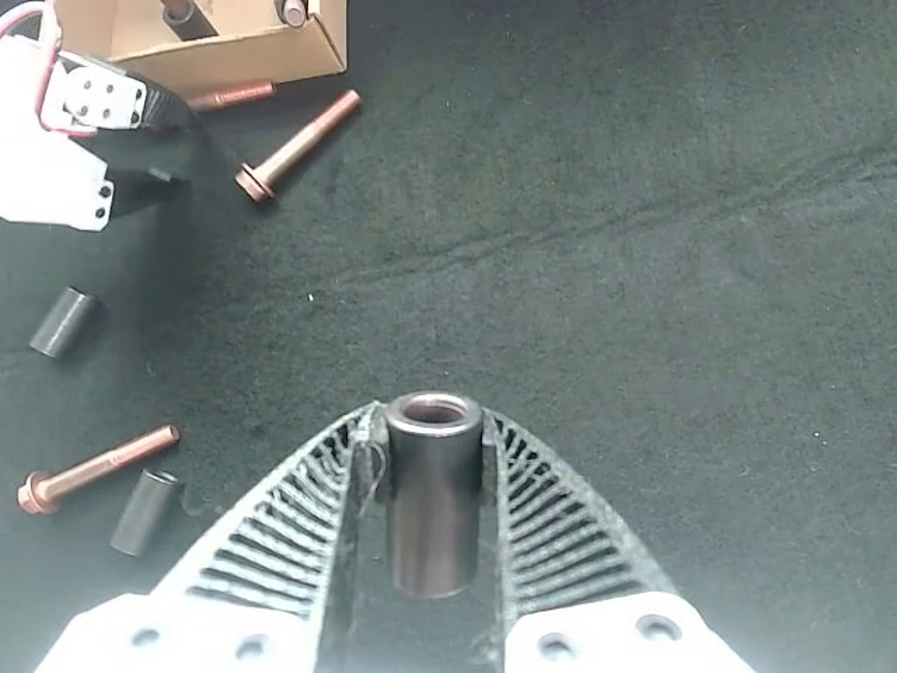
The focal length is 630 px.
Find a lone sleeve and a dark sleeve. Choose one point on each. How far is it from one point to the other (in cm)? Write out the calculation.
Lone sleeve: pixel (63, 321), depth ≈ 31.0 cm
Dark sleeve: pixel (430, 505), depth ≈ 12.4 cm
Difference in the image plane ≈ 19.3 cm
Depth difference = 31.0 − 12.4 = 18.6 cm
Distance = √(difference in the image plane² + depth difference²) = √(19.3² + 18.6²) = 26.8 cm
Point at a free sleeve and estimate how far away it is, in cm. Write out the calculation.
Pixel: (146, 511)
Edges: (127, 503), (160, 521)
Apparent size = √((160 − 127)² + (521 − 503)²) = 38 px
Physical size ≈ 1.6 cm
Distance = focal length × physical size / apparent size = 630 × 1.6 / 38 = 26.5 cm
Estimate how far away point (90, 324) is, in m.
0.321
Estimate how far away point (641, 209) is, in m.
0.281
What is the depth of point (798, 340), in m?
0.253
